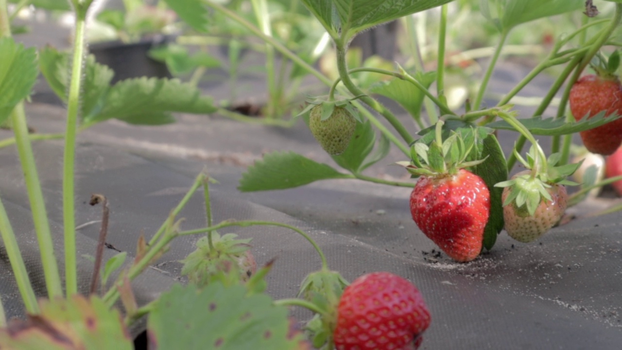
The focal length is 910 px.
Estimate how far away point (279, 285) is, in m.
0.35
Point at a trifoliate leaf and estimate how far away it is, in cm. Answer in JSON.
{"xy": [220, 320], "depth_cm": 25.4}
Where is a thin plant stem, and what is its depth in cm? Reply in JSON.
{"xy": [70, 152], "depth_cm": 31.6}
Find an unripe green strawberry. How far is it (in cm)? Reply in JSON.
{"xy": [539, 217], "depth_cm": 34.6}
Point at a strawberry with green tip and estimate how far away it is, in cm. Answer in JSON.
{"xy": [449, 196], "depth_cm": 34.2}
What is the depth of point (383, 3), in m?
0.31
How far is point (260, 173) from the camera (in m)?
0.41
